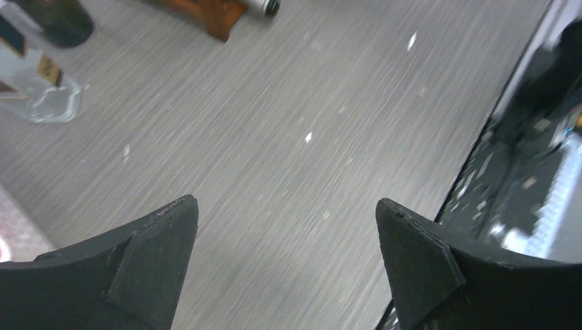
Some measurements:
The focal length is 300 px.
- point (515, 249) distance to camera (cm): 35.6
- point (438, 117) camera distance (cm): 41.4
- sensor-to-point (399, 174) distance (cm): 38.7
- point (64, 170) depth (from camera) (cm): 37.5
- point (472, 90) vs point (51, 190) nearer: point (51, 190)
- estimated depth of point (241, 282) (cm): 34.0
